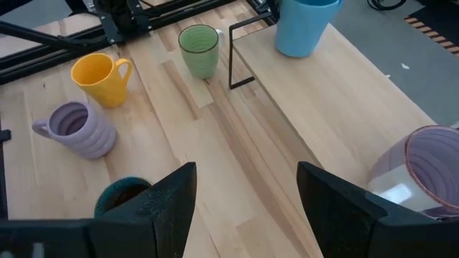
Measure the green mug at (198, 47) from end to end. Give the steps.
True size ≈ 11.1 cm
Edges: (191, 73), (205, 25)
Apparent size = √((205 − 191)² + (73 − 25)²) = 50 px
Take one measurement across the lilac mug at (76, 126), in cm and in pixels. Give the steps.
True size ≈ 8.5 cm
Edges: (67, 146), (88, 104)
Apparent size = √((88 − 67)² + (146 − 104)²) = 47 px
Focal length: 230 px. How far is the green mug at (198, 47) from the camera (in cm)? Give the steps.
Distance from the camera = focal length × true size / apparent size = 230 × 11.1 / 50 = 51.1 cm
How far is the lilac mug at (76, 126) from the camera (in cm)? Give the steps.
Distance from the camera = focal length × true size / apparent size = 230 × 8.5 / 47 = 41.6 cm
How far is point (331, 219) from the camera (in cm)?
7.8
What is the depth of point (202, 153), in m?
0.497
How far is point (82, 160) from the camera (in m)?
0.494
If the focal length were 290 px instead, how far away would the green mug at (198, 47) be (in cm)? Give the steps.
Distance from the camera = focal length × true size / apparent size = 290 × 11.1 / 50 = 64.4 cm
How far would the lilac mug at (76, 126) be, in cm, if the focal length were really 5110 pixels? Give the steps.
Distance from the camera = focal length × true size / apparent size = 5110 × 8.5 / 47 = 924.1 cm
